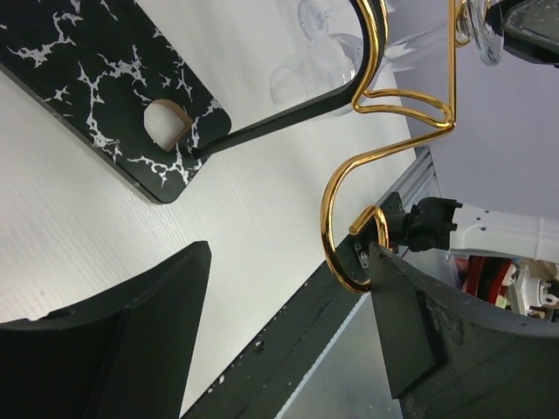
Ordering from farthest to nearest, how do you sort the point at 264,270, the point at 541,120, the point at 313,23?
the point at 541,120 > the point at 313,23 > the point at 264,270

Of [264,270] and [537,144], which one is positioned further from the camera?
[537,144]

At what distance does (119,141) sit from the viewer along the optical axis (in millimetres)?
327

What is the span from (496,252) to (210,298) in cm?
44.6

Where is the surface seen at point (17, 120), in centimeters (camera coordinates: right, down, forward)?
(-22.5, -7.6, 28.5)

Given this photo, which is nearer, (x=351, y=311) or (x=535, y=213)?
(x=351, y=311)

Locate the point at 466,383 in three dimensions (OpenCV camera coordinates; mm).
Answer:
(35, 34, 65)

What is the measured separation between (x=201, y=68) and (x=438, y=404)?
419mm

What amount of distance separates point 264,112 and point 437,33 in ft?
0.832

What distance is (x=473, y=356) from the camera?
6.2cm

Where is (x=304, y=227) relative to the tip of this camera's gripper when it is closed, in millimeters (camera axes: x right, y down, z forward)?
(31, 8, 384)

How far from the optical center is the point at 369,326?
2.126 ft

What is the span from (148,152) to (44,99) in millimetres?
96

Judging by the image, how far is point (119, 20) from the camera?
33.0 centimetres

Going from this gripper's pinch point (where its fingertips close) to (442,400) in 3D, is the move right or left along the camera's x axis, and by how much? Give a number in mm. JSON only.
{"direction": "right", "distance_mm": 35}

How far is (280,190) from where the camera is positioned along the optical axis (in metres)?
0.499

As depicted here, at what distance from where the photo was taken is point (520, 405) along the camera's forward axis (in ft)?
0.181

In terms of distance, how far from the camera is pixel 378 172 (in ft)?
2.280

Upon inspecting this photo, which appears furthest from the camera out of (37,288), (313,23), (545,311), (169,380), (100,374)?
(545,311)

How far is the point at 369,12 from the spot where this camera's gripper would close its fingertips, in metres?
0.122

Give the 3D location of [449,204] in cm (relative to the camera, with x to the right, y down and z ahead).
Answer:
(27.9, -0.9, 57.3)

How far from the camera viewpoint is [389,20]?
76.1cm

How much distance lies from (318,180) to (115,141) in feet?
1.052

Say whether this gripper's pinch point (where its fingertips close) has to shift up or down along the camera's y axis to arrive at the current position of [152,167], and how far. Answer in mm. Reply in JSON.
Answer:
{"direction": "up", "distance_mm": 63}

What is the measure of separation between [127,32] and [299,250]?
13.91 inches

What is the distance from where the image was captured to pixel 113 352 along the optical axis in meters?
0.071

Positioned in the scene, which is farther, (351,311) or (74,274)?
(351,311)
